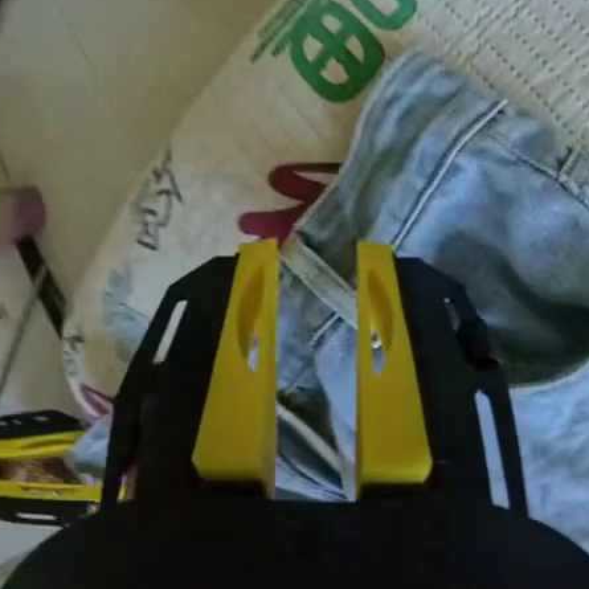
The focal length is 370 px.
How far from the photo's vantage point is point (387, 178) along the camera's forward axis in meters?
0.16

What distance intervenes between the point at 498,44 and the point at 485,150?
0.06 m

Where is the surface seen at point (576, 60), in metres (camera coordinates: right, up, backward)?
(0.135, 0.108, -0.123)

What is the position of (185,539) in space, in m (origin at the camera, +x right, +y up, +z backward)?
(-0.016, -0.037, -0.049)

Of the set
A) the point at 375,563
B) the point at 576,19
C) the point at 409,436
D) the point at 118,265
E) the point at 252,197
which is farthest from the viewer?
the point at 118,265

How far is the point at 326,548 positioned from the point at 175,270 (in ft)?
0.89

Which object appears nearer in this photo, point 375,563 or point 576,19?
point 375,563

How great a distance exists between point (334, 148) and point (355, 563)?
19.4cm

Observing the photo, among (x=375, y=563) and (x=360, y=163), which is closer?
(x=375, y=563)

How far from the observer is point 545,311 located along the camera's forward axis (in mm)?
149

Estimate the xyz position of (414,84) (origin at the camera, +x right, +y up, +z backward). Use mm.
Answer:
(55, 96, -148)

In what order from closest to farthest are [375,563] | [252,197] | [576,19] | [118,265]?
[375,563]
[576,19]
[252,197]
[118,265]

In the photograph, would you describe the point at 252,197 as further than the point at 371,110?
Yes

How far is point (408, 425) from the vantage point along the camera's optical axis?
6.8 centimetres

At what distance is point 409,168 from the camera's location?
0.15m

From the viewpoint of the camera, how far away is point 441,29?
15.0 cm

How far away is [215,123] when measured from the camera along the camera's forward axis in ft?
0.79

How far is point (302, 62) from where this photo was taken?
0.631 feet

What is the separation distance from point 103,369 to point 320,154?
343mm

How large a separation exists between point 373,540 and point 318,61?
0.22 m

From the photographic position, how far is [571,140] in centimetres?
13.7

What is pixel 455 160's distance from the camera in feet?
0.47

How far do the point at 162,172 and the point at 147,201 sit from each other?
0.03 meters
